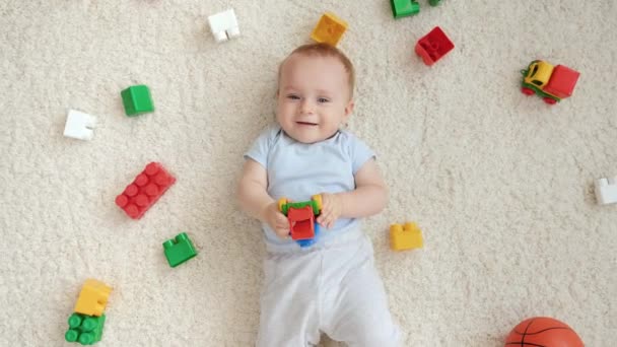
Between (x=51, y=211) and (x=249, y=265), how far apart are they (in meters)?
0.49

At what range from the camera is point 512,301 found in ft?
4.14

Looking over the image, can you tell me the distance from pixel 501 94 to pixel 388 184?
363 millimetres

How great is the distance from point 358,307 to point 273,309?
0.60 ft

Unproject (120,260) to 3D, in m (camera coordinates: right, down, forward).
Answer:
(-0.45, 0.21, 1.27)

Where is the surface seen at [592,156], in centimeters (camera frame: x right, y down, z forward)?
(69, -4, 131)

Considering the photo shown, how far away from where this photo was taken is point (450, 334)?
124cm

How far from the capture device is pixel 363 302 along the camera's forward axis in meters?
1.13

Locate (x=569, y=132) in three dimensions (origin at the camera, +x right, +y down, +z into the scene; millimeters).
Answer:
(644, -101, 1325)

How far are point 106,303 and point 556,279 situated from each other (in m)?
1.06

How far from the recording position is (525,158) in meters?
1.32

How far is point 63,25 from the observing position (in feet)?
4.38

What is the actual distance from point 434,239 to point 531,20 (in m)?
0.60

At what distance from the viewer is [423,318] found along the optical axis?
49.1 inches

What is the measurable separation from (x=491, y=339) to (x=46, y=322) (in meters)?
1.03

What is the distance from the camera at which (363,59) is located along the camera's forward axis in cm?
134

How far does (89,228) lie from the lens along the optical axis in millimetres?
1284

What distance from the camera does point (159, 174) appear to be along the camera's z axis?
1265mm
